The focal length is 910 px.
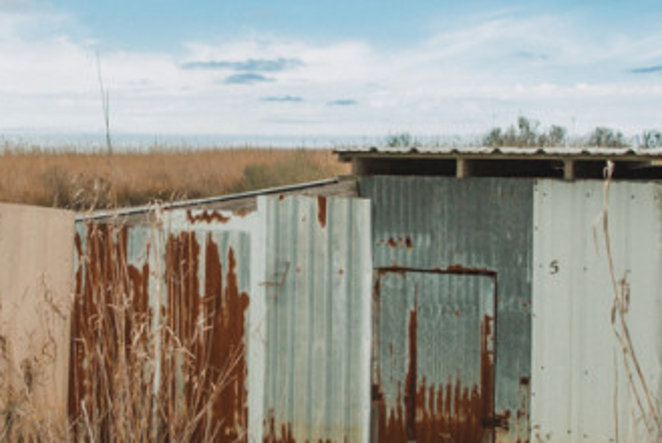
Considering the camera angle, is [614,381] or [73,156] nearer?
[614,381]

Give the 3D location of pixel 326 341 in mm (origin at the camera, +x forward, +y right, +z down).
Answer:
(5003, -34, 642)

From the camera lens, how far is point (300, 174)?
857 inches

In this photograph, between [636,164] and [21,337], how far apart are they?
3808mm

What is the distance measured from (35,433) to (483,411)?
2.45 m

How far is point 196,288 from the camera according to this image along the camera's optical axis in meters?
5.10

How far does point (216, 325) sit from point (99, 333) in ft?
2.16

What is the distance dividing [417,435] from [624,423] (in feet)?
3.47

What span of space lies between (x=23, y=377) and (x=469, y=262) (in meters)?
2.61

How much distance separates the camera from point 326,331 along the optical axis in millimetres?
4999

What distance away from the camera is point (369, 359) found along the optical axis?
4985mm

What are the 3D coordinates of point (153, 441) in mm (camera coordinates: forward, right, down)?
(4659, -909, 1116)

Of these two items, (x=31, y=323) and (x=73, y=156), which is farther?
(x=73, y=156)

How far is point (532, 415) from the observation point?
4995 millimetres

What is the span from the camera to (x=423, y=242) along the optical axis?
5.09 m

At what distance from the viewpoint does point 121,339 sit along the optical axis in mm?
4858

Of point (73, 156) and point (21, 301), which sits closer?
point (21, 301)

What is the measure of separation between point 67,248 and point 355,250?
1.72 meters

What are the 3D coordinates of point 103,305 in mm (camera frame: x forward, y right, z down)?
(5197, -1318, 481)

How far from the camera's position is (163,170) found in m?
21.5

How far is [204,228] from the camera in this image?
508 cm
